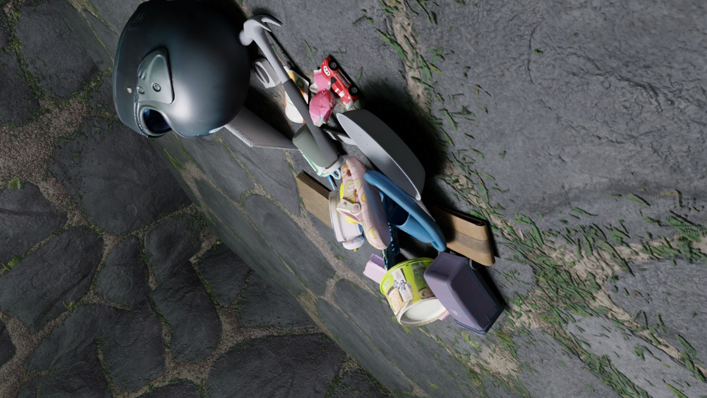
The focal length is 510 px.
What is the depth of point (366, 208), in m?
0.920
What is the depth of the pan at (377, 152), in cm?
92.4
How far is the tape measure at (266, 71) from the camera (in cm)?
108.6
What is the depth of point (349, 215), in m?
1.030
